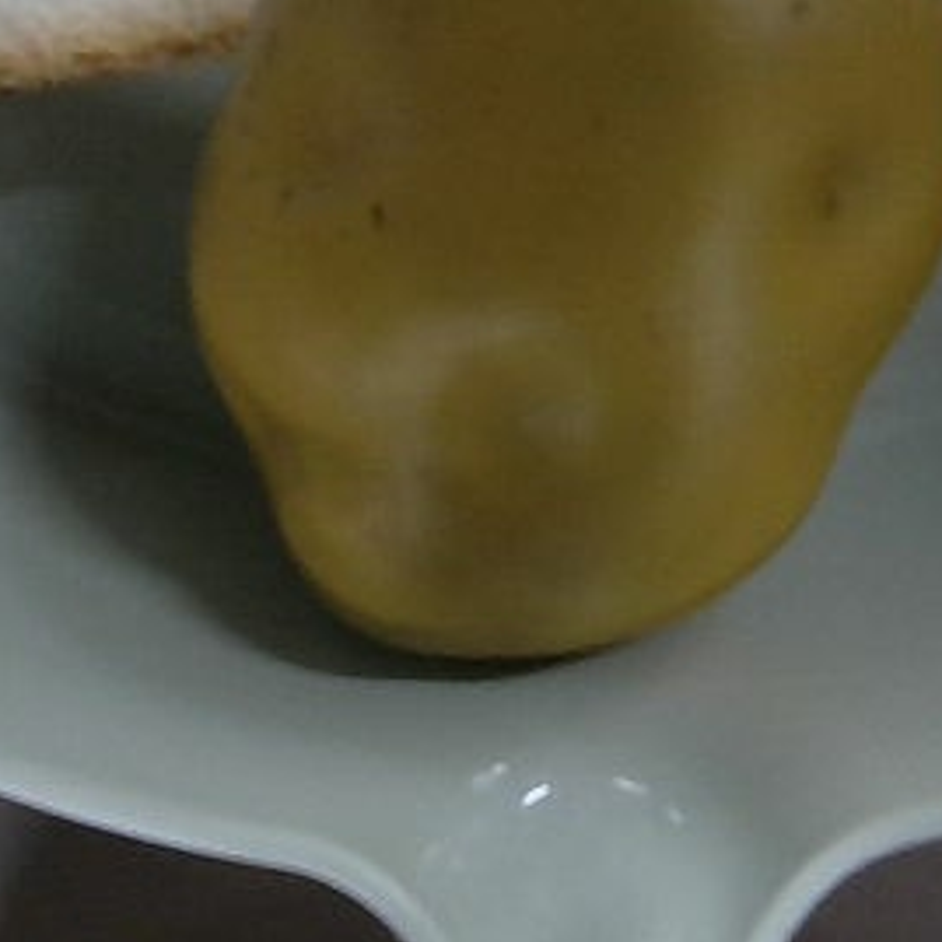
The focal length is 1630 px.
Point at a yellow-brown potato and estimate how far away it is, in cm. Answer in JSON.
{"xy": [579, 183], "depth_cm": 12.5}
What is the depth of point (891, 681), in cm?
15.0
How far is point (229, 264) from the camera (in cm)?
13.8
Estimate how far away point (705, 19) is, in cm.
12.3
